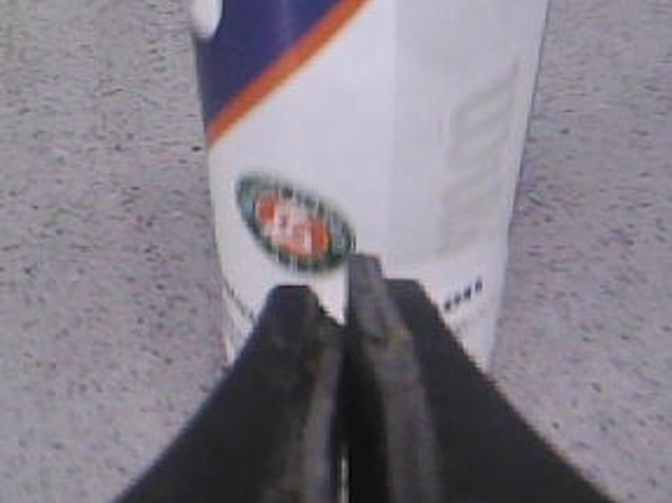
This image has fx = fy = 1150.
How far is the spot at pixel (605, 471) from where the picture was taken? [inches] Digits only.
13.0

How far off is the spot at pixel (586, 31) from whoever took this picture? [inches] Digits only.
17.5

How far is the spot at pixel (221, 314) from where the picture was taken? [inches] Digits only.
14.4

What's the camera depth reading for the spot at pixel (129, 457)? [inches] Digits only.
13.2

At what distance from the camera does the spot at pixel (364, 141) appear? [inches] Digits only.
8.4

